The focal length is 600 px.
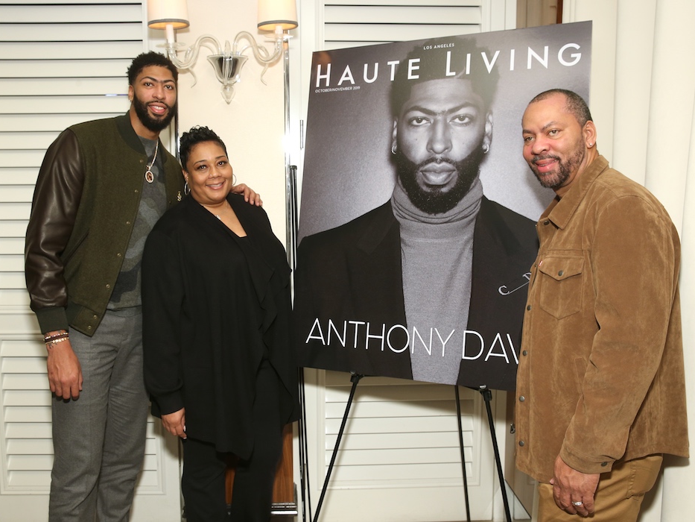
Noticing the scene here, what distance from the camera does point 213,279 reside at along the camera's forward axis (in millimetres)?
2006

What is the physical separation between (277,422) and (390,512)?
3.02 feet

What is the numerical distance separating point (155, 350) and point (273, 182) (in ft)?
2.96

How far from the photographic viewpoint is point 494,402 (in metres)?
2.68

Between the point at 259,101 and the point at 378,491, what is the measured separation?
5.96 feet

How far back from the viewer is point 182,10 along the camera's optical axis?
2286 millimetres

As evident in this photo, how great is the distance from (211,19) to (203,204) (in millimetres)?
881

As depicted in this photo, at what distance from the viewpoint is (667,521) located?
1.47 meters

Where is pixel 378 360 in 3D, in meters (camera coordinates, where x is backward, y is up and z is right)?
(-1.99, -0.33, 0.10)

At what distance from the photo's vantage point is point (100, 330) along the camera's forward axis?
1993 millimetres

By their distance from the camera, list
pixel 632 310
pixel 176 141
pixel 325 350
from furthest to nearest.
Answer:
pixel 176 141, pixel 325 350, pixel 632 310

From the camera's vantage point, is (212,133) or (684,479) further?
(212,133)

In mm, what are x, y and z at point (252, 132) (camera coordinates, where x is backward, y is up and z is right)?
(-2509, 542, -403)

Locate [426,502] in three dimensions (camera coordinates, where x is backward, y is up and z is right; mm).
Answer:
(-2749, -1109, 363)

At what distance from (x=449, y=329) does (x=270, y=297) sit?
0.63 meters

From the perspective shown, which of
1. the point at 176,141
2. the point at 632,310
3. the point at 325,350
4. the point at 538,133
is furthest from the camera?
the point at 176,141

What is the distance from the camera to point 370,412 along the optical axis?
8.81ft

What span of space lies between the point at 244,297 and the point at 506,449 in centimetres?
144

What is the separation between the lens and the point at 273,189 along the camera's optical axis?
254cm

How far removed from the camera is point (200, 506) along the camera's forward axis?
2174mm

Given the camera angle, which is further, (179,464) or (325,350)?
(179,464)

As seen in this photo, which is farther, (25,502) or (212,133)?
(25,502)
